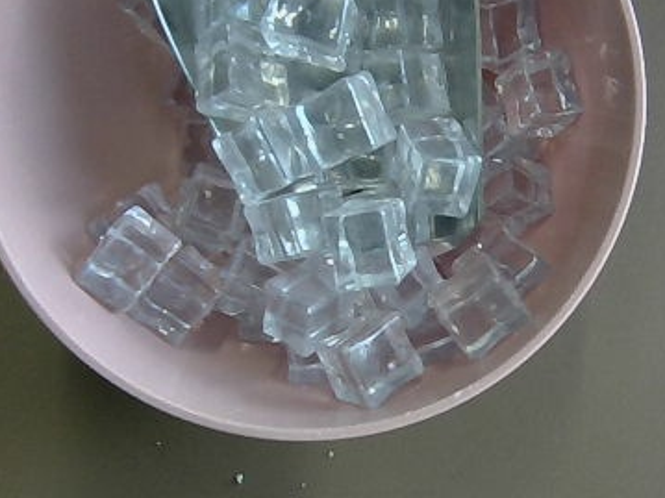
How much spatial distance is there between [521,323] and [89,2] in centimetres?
17.9

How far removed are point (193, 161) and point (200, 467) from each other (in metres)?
0.122

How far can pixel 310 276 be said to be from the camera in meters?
0.266

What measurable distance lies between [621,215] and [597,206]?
0.062 ft

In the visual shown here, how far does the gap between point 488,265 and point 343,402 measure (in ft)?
0.209

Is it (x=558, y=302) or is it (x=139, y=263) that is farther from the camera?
(x=139, y=263)

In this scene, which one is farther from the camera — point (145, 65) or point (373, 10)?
point (145, 65)

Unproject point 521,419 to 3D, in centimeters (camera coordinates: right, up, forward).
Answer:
(7.6, -6.9, 33.8)

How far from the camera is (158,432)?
1.158ft

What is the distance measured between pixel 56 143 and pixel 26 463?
137 millimetres

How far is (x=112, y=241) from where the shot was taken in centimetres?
28.6

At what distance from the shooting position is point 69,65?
303 mm

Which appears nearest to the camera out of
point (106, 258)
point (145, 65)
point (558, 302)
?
point (558, 302)

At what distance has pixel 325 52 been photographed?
262 mm

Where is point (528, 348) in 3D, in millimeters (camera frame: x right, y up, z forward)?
(57, -29, 243)

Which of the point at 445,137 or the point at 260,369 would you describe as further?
the point at 260,369

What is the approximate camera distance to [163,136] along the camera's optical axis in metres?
0.343

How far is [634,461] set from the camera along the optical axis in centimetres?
33.2

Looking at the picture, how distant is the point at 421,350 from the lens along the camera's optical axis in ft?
0.897

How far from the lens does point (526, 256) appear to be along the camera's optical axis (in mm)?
277

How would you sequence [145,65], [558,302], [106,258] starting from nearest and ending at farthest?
[558,302]
[106,258]
[145,65]

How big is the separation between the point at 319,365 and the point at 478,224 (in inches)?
2.84

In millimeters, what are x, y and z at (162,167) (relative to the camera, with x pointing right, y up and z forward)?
(-65, 31, 343)
